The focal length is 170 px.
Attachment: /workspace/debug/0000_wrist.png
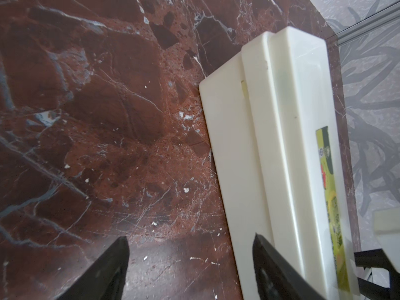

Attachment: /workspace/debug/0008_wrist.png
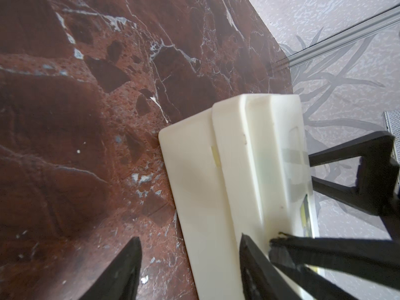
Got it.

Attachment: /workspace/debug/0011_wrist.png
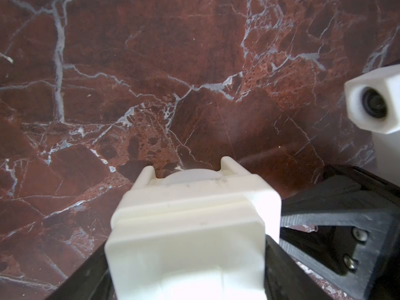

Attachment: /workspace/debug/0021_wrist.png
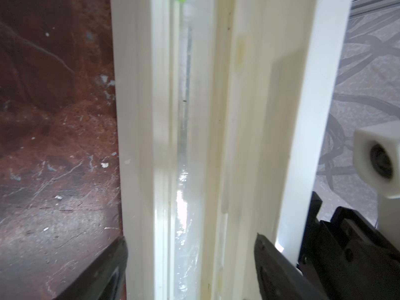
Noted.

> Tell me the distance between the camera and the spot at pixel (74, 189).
about 141mm
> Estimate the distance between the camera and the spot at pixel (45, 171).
about 125mm
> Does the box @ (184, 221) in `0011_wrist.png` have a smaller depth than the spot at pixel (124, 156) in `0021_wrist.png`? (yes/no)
yes
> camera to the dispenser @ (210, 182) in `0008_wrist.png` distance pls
about 119mm
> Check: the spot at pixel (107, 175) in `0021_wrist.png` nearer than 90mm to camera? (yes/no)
no
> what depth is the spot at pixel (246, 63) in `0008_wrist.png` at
about 331mm
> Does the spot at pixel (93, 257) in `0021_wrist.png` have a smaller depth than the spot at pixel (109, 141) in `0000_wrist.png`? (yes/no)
no
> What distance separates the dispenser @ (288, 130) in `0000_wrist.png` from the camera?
about 124mm
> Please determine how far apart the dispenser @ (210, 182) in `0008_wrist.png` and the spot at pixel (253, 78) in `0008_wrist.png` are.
about 301mm
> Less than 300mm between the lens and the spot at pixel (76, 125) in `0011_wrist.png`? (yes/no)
yes
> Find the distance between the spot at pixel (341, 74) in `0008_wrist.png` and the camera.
about 613mm
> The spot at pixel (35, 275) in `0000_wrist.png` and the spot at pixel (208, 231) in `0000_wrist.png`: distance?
about 139mm
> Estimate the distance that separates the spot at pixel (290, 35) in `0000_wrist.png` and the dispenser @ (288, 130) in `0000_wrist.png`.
about 61mm
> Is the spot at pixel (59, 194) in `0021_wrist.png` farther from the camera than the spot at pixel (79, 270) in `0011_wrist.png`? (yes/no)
yes
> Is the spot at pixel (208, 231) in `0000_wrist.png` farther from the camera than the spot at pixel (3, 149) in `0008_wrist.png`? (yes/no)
yes
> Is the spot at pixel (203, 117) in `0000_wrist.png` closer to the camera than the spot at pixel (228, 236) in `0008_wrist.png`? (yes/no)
no
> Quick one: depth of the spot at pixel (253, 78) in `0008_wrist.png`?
about 353mm
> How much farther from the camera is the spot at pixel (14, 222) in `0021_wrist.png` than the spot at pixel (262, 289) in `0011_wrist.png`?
37mm
